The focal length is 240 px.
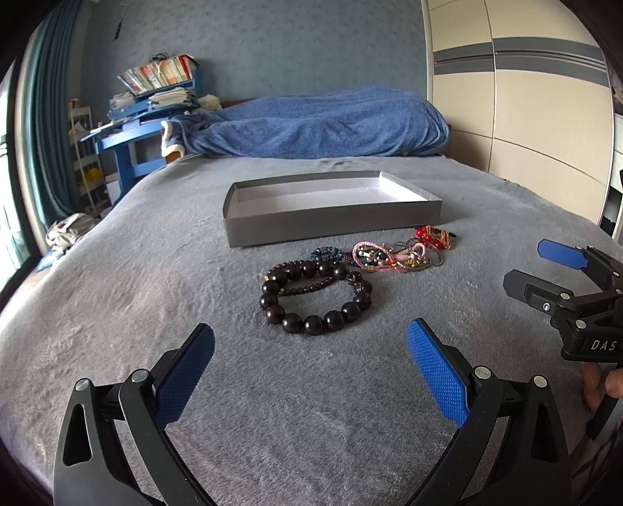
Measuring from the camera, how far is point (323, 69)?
4.683 feet

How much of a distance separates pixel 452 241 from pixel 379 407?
24.1 cm

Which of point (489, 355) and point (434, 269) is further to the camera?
point (434, 269)

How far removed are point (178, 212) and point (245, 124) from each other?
78.3 centimetres

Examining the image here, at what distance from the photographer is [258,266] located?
23.3cm

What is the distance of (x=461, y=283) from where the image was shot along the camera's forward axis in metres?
0.20

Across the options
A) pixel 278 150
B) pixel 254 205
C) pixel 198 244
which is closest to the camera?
pixel 198 244

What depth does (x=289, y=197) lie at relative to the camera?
0.41m

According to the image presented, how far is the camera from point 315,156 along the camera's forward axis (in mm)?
973

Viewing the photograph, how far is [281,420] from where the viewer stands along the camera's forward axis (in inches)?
4.04

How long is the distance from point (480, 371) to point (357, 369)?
8.0 cm

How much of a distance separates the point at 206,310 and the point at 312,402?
11.3cm

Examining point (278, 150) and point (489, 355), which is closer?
point (489, 355)

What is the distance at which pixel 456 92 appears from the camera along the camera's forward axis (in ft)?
4.16

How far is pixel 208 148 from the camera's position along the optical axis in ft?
2.98

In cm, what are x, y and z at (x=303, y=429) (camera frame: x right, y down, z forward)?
(-0.4, 8.7, 9.8)

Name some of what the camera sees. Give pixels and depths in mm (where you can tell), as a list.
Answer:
- shallow grey box (331, 220): 268 mm
- wardrobe (526, 117)
- dark bead bracelet (315, 298)
- blue duvet (319, 129): 951 mm
- pink cord bracelet (370, 255)
- grey blanket (156, 311): 172 mm

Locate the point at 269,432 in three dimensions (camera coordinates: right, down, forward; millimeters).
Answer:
(-22, 89, 97)
